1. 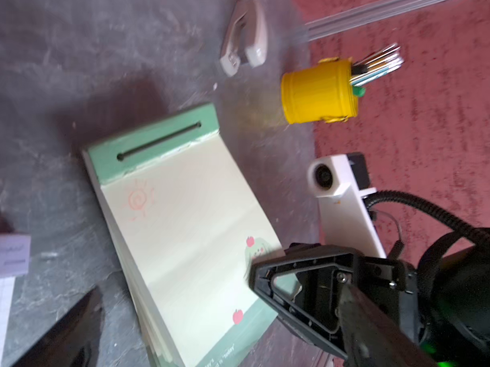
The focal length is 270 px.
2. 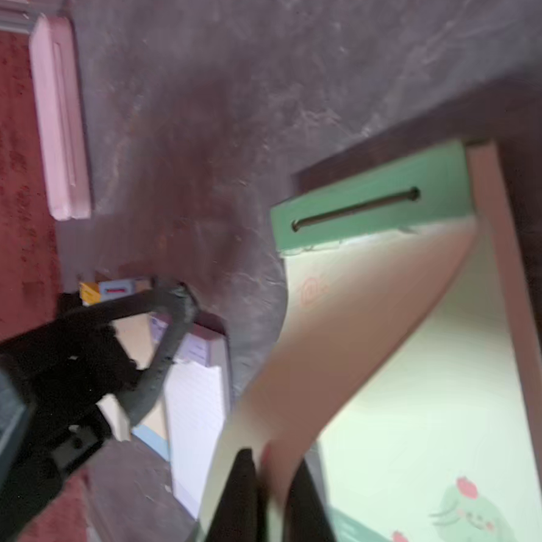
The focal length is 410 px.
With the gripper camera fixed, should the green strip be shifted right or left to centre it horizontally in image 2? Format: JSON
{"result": "left"}
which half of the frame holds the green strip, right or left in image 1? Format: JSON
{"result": "left"}
